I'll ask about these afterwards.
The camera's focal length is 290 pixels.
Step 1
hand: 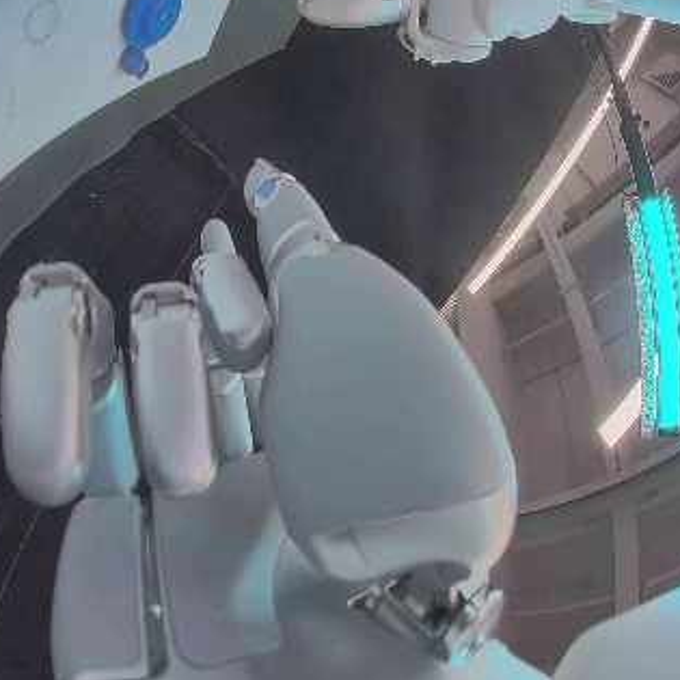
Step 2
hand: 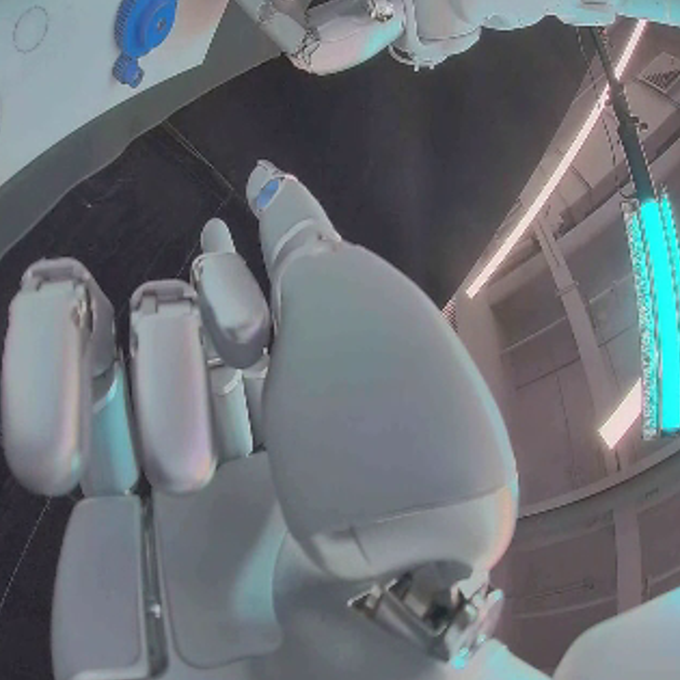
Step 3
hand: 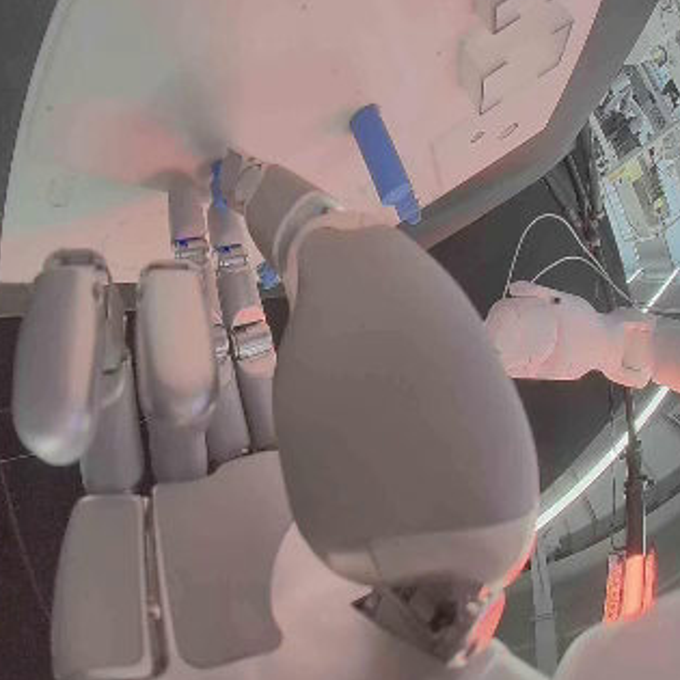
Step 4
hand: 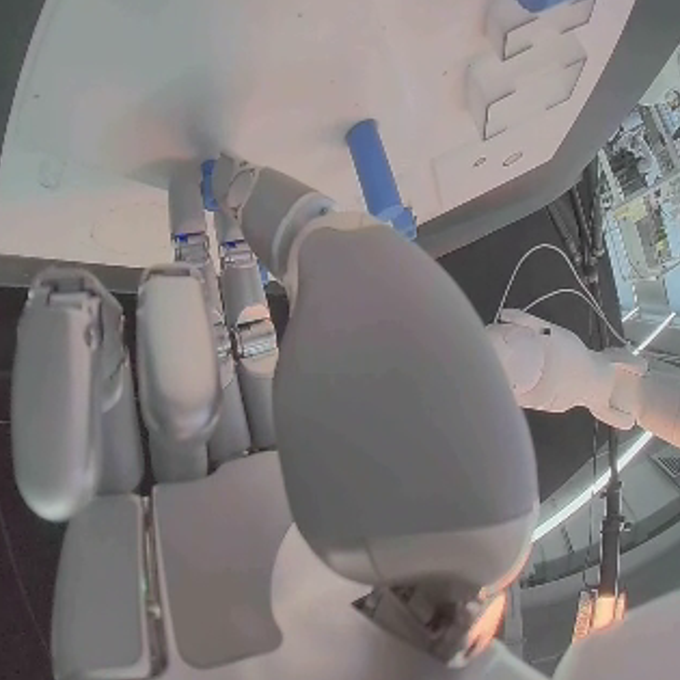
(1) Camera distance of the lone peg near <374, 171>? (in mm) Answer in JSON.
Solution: {"estimate_mm": 124}
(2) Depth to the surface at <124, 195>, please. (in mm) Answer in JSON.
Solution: {"estimate_mm": 125}
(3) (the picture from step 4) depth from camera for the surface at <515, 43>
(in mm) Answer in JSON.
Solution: {"estimate_mm": 94}
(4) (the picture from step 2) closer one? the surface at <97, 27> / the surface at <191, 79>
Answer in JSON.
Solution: {"estimate": "surface at <97, 27>"}
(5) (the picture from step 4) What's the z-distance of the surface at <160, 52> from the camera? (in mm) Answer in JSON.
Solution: {"estimate_mm": 64}
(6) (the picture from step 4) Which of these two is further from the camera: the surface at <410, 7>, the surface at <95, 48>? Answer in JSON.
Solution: {"estimate": "surface at <410, 7>"}
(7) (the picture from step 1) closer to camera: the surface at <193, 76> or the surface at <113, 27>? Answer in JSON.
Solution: {"estimate": "surface at <113, 27>"}
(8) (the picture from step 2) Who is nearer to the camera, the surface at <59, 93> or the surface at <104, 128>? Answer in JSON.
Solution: {"estimate": "surface at <59, 93>"}
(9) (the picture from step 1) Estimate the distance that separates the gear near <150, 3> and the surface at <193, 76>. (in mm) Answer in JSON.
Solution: {"estimate_mm": 213}
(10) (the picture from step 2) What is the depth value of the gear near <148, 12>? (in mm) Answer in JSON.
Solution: {"estimate_mm": 122}
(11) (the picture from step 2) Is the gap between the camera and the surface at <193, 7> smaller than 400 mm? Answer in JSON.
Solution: {"estimate": true}
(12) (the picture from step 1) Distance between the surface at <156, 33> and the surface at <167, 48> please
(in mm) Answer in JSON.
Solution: {"estimate_mm": 78}
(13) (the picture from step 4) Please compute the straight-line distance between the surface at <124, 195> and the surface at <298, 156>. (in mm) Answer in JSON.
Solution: {"estimate_mm": 104}
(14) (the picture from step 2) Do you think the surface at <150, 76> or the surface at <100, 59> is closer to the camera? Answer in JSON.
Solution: {"estimate": "surface at <100, 59>"}
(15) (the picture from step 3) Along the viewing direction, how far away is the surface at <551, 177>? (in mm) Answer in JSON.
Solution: {"estimate_mm": 629}
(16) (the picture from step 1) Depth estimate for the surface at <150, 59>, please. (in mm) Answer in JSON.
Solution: {"estimate_mm": 189}
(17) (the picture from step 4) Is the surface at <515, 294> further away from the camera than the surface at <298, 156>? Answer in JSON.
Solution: {"estimate": true}
